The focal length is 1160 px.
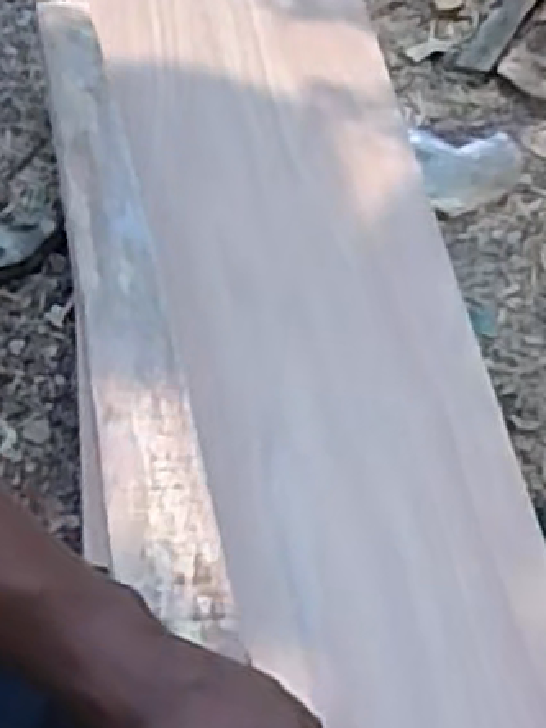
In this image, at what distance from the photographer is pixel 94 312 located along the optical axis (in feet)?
2.498

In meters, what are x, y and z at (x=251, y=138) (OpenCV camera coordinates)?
(-0.022, -0.233, 1.183)

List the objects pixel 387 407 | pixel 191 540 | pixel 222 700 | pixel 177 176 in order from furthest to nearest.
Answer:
pixel 177 176 > pixel 387 407 > pixel 191 540 > pixel 222 700

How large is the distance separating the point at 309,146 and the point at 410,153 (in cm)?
10.3

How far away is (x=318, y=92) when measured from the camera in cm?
121.4

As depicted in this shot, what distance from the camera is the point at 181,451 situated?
65.3cm

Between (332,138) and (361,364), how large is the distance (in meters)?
0.300

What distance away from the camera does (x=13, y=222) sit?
1.098 meters

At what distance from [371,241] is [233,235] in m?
0.130

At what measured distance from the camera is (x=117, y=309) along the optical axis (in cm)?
76.9

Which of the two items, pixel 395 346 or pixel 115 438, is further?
pixel 395 346

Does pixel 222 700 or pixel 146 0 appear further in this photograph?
pixel 146 0

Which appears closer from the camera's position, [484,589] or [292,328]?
[484,589]

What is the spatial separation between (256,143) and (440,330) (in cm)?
29.9

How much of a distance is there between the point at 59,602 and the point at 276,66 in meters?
0.905

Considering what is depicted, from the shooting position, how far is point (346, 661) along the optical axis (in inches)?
32.30

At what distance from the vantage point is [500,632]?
2.772ft

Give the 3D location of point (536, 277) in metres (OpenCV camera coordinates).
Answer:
(0.251, -0.084, 1.128)

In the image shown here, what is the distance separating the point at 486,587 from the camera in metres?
0.864

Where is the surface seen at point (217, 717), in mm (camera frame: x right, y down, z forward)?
(-22, 134, 462)

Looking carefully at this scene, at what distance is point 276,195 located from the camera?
44.76 inches

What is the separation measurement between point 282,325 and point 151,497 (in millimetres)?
413

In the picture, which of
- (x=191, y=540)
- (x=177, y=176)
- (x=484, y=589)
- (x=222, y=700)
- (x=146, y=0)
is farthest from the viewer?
(x=146, y=0)
